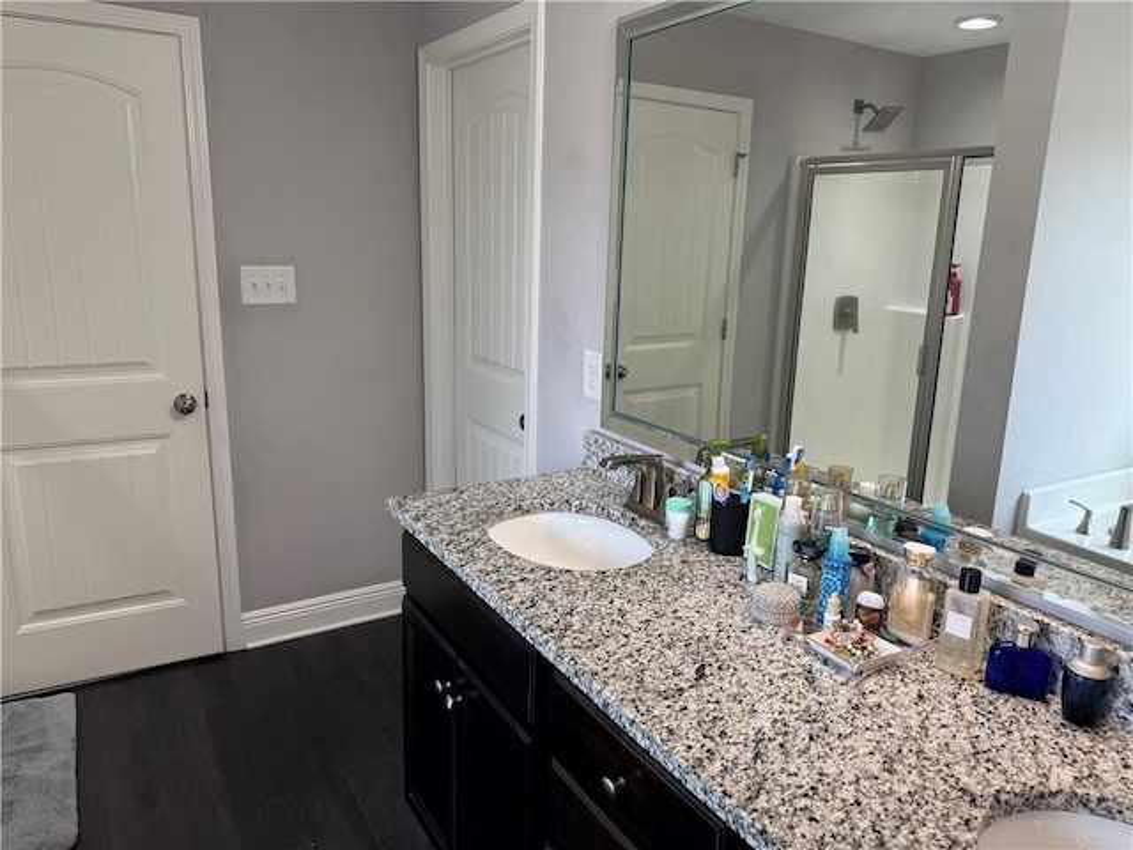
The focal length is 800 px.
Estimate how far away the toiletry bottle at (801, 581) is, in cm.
136.2
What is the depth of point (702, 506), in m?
1.66
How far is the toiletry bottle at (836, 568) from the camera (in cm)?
132.7
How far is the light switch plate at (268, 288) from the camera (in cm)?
267.8
